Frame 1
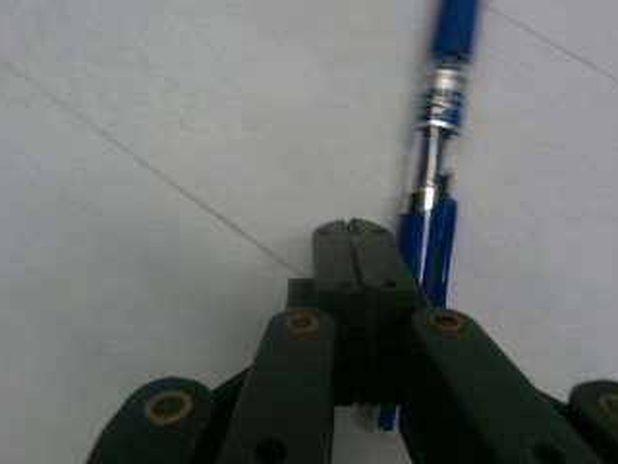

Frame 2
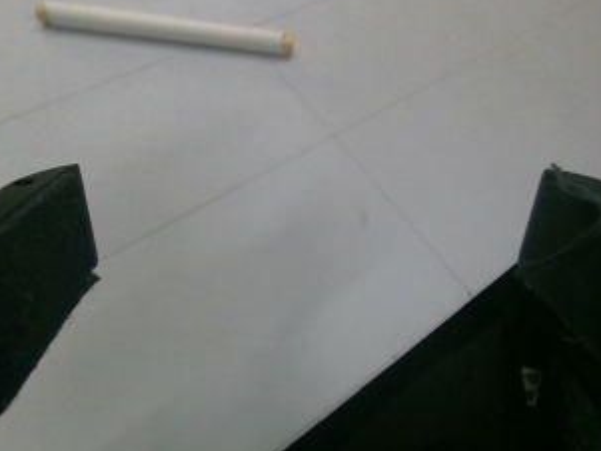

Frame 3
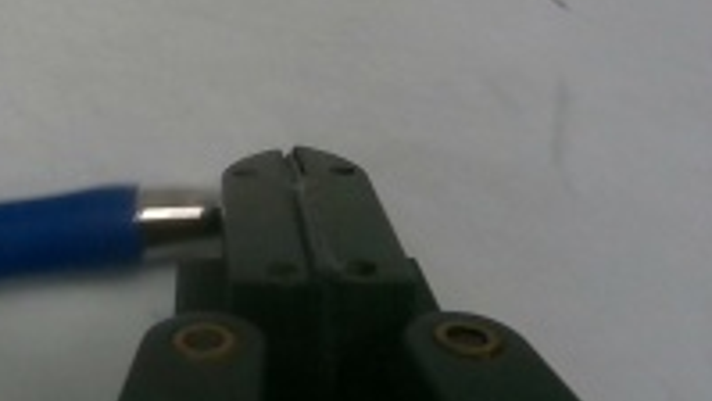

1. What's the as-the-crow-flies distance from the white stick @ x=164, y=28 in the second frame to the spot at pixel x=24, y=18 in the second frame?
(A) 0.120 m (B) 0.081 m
B
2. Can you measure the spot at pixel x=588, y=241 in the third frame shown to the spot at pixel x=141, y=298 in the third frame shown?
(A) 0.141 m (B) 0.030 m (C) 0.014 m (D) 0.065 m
D
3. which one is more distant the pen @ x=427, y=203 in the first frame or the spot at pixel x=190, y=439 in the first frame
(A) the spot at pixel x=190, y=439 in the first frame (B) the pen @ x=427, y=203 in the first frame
B
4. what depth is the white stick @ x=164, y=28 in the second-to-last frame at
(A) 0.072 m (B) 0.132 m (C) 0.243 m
C
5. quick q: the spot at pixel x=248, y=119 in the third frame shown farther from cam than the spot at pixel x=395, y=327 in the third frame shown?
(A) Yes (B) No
A
